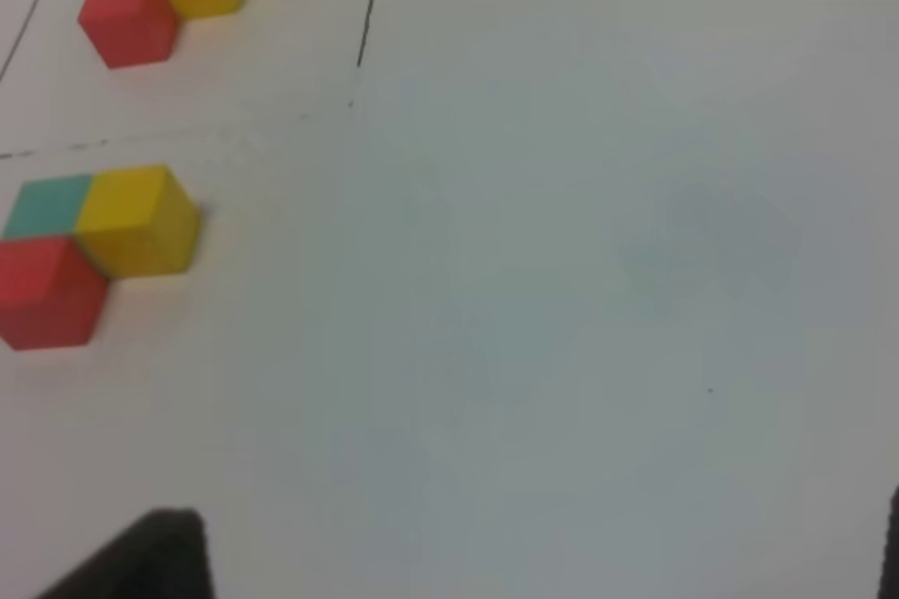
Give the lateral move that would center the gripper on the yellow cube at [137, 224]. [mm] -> Left: 153 millimetres.
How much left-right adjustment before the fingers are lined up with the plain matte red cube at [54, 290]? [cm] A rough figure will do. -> Left: 19 centimetres.
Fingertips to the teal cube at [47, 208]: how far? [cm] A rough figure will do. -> 39 centimetres.
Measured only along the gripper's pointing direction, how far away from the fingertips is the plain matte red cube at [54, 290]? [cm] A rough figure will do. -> 29 centimetres.
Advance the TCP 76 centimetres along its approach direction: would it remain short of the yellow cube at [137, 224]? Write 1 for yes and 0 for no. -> 0
